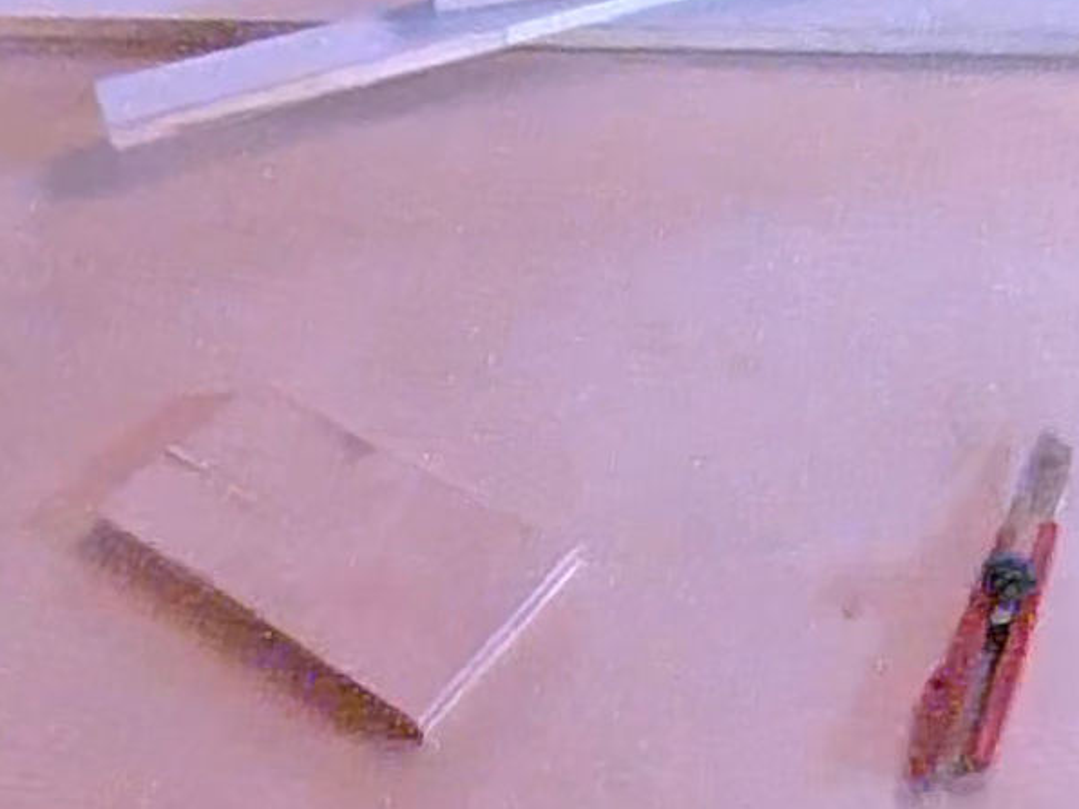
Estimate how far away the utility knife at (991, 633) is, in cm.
51.5
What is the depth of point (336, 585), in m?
0.55
